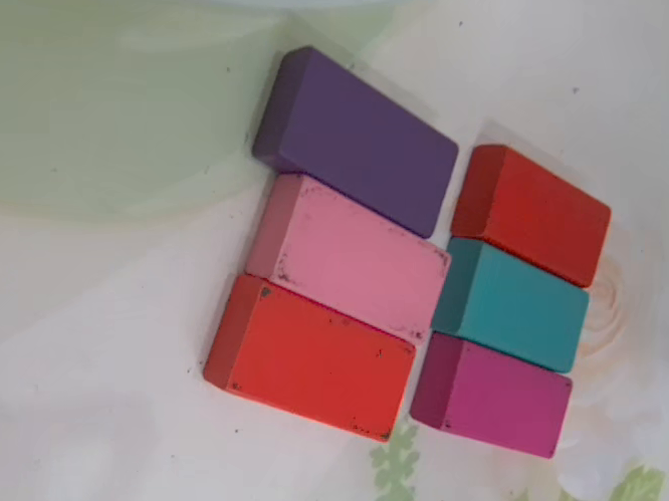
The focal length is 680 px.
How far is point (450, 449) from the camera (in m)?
0.238
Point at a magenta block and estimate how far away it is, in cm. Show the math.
Location: (486, 397)
Endpoints: (479, 440), (504, 354)
Size in pixels = sqrt((504 - 479)^2 + (440 - 354)^2) = 90 px
Real size ≈ 2.8 cm
Depth = focal length * real size / size in pixels = 680 * 2.8 / 90 = 21.2 cm
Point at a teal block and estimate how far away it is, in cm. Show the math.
Location: (512, 308)
Endpoints: (495, 349), (525, 262)
Size in pixels = sqrt((525 - 495)^2 + (349 - 262)^2) = 92 px
Real size ≈ 3.0 cm
Depth = focal length * real size / size in pixels = 680 * 3.0 / 92 = 22.2 cm
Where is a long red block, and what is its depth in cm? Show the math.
Location: (291, 354)
Endpoints: (293, 413), (329, 309)
Size in pixels = sqrt((329 - 293)^2 + (413 - 309)^2) = 110 px
Real size ≈ 2.9 cm
Depth = focal length * real size / size in pixels = 680 * 2.9 / 110 = 17.9 cm
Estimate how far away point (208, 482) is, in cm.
19.3
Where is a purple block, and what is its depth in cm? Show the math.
Location: (339, 133)
Endpoints: (337, 191), (381, 93)
Size in pixels = sqrt((381 - 337)^2 + (191 - 93)^2) = 107 px
Real size ≈ 3.0 cm
Depth = focal length * real size / size in pixels = 680 * 3.0 / 107 = 19.1 cm
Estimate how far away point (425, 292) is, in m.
0.208
